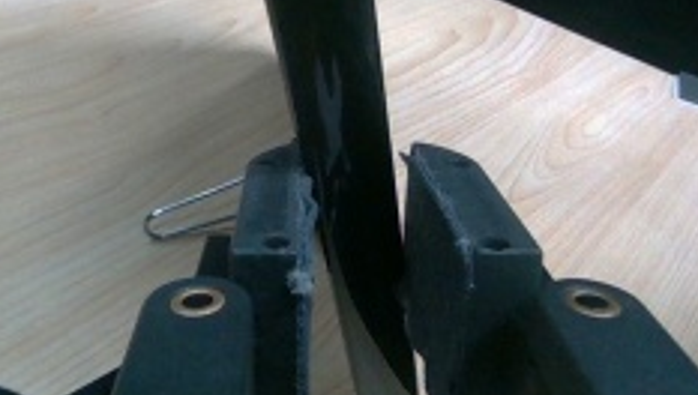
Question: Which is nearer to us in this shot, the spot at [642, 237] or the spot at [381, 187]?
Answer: the spot at [381, 187]

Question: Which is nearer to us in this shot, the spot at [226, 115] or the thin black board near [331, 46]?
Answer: the thin black board near [331, 46]

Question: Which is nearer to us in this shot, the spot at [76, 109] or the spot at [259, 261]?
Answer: the spot at [259, 261]

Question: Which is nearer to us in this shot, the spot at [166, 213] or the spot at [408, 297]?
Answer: the spot at [408, 297]

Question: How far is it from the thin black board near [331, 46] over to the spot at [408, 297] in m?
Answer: around 0.043 metres

